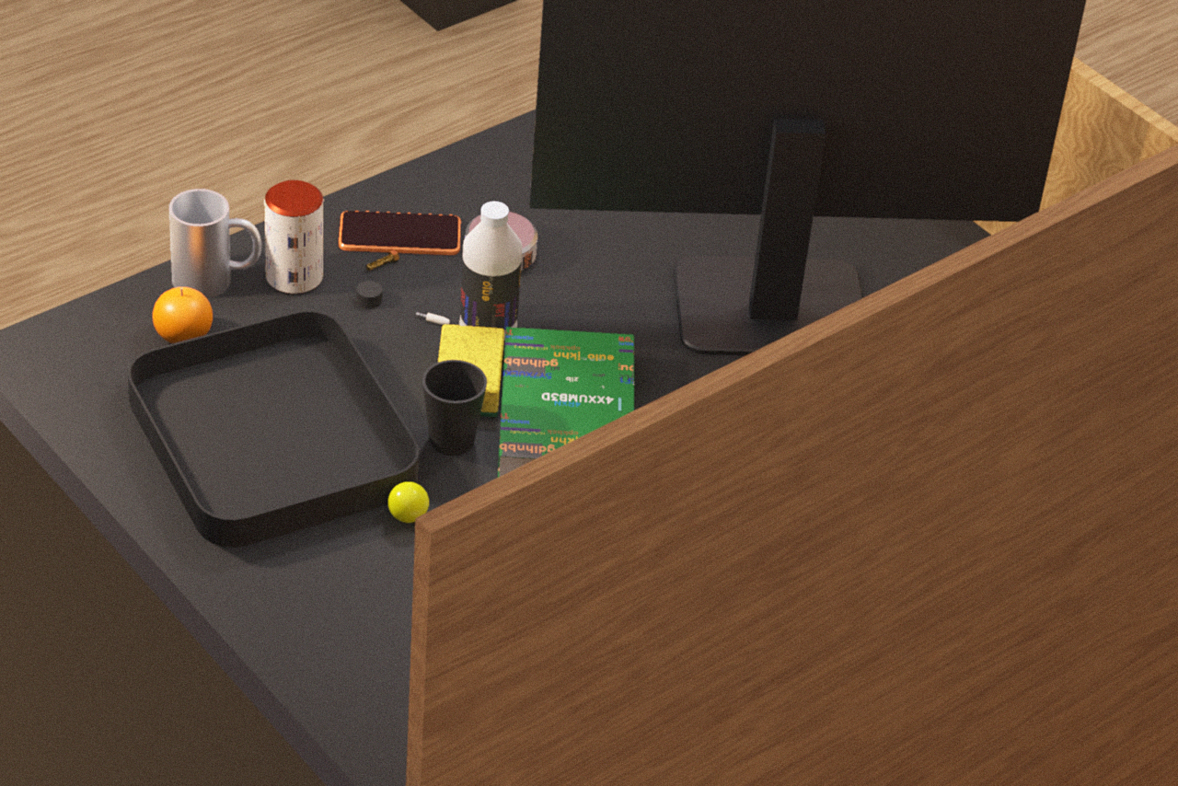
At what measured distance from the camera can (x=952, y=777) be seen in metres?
2.990

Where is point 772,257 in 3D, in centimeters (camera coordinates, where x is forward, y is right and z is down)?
(316.1, 20.9, -15.4)

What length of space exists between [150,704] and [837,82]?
102.2cm

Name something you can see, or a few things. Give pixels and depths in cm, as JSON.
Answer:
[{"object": "phone", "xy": [399, 233], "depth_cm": 329.9}, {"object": "can", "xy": [294, 236], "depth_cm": 315.4}]

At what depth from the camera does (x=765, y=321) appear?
3.221m

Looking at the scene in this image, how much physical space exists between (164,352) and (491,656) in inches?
36.91

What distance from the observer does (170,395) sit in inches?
120.88

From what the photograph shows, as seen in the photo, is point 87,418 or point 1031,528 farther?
point 87,418

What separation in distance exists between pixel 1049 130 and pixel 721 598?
34.98 inches

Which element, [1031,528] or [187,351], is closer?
[1031,528]

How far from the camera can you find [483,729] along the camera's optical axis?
7.613ft

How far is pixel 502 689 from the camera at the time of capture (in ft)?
7.556

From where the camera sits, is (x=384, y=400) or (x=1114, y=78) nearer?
(x=384, y=400)

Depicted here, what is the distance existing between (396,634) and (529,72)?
238.2 cm

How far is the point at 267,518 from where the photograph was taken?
2899mm

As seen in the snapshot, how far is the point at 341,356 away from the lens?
3.137 meters

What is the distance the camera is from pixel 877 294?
2.355 m

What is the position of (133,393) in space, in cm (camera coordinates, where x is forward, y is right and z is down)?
(302.3, -49.5, 0.1)
